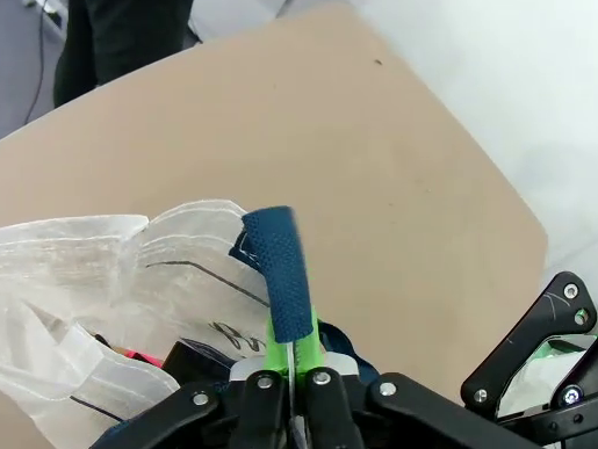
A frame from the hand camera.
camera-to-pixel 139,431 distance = 8.7 centimeters
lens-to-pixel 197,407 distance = 9.6 centimeters
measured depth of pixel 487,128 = 117.0 centimeters
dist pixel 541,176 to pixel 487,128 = 22.7 centimeters
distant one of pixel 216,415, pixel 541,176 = pixel 541,176
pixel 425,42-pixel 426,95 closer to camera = pixel 426,95
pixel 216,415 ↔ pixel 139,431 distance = 2.0 centimeters
